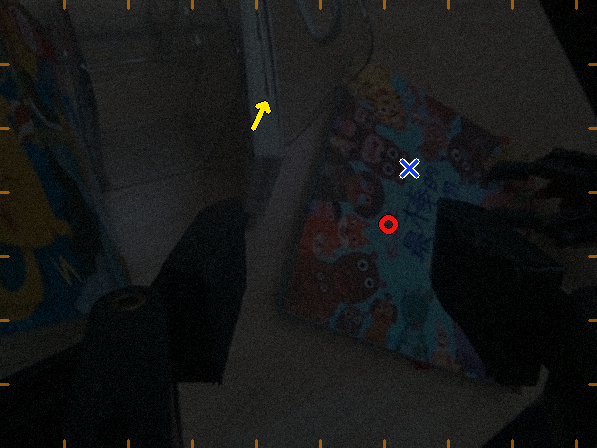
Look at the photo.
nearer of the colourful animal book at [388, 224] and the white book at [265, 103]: The white book.
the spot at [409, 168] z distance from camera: 39.3 cm.
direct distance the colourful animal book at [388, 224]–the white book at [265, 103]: 19.3 cm.
